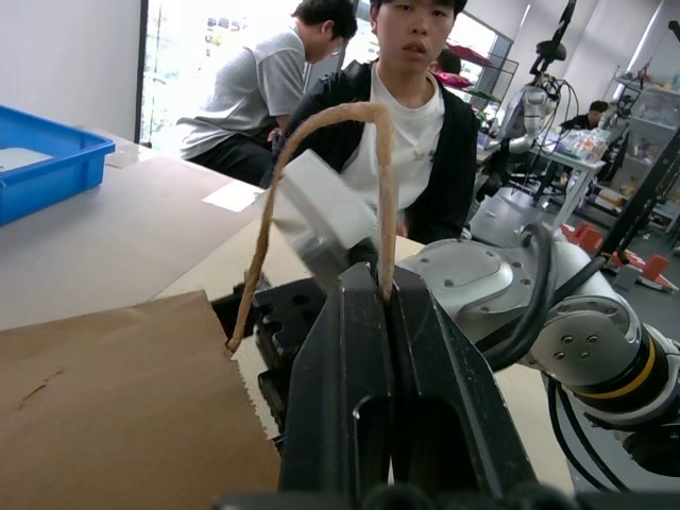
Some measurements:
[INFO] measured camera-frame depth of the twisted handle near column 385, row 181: 8.0 centimetres.
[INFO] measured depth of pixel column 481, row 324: 19.8 centimetres.
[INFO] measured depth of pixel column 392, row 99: 94.7 centimetres.
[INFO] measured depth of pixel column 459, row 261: 21.3 centimetres.
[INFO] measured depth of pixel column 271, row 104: 129.9 centimetres.
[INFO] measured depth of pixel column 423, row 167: 100.3 centimetres.
